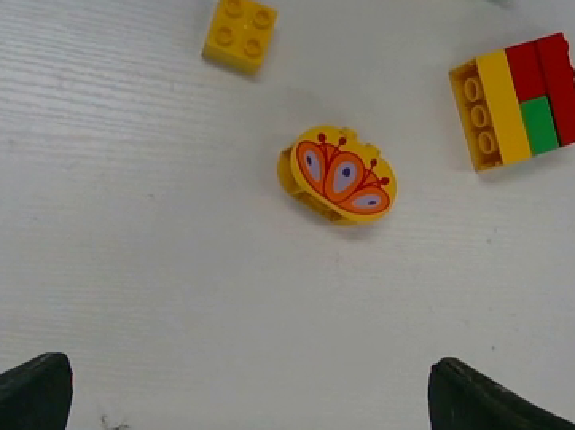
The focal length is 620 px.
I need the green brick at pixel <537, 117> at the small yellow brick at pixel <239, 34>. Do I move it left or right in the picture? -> left
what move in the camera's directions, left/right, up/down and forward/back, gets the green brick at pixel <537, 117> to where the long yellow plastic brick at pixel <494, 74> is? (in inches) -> left by 1.1; up by 0.9; back by 0.3
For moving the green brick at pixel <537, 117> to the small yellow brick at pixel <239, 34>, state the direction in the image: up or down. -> up
